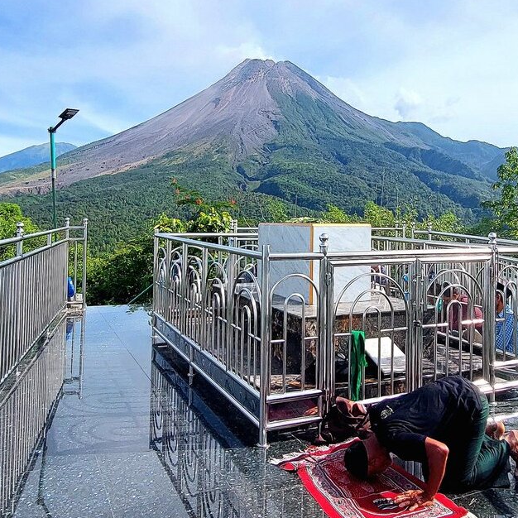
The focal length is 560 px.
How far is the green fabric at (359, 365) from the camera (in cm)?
304.9
